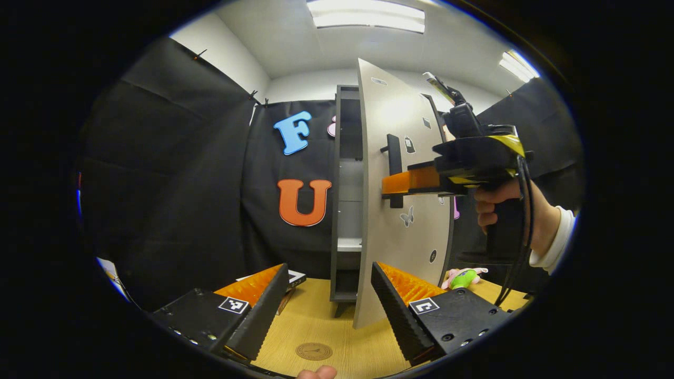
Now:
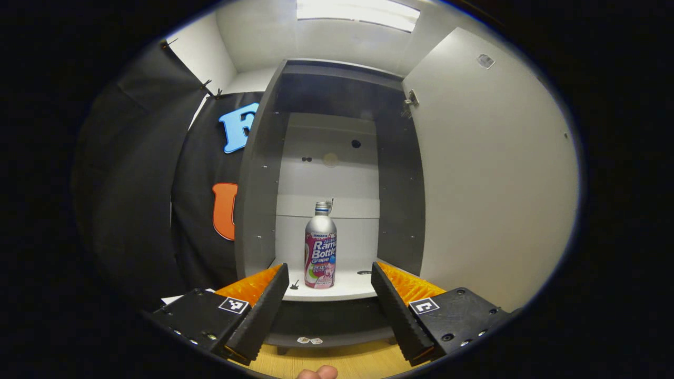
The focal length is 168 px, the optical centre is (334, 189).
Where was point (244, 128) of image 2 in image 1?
[299, 134]
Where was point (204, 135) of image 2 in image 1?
[262, 140]
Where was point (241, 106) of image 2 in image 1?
[292, 114]
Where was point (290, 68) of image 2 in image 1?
[344, 95]
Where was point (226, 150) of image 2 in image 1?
[286, 153]
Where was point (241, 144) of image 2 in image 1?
[299, 147]
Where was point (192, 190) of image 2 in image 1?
[258, 186]
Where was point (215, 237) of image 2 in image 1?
[280, 224]
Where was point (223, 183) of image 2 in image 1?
[287, 179]
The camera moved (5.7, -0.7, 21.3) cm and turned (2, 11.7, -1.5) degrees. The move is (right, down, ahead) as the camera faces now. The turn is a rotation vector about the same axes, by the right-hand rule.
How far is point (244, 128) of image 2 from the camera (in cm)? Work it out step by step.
In image 1: (299, 134)
Lens distortion: too large to triangulate
Estimated depth ~ 75.5 cm
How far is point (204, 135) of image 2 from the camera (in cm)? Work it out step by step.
In image 1: (262, 140)
Lens distortion: too large to triangulate
Estimated depth ~ 66.0 cm
